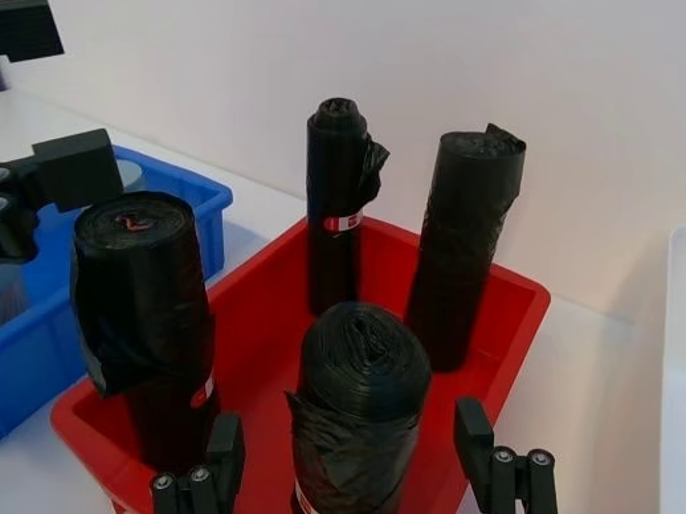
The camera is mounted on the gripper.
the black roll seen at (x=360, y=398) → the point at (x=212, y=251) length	305 millimetres
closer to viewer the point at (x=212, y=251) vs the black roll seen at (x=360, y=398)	the black roll seen at (x=360, y=398)
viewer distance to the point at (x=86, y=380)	254 millimetres
